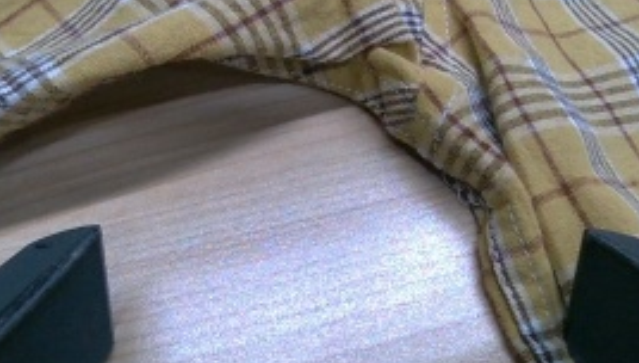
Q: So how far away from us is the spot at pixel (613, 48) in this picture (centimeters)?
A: 14.2
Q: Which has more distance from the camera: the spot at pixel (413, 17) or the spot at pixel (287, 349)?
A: spot at pixel (413, 17)
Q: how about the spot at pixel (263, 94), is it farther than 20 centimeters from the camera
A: No.
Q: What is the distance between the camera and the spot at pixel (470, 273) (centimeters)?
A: 10.9
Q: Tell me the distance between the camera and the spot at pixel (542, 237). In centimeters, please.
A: 10.9
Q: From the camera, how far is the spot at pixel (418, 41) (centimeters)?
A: 12.7
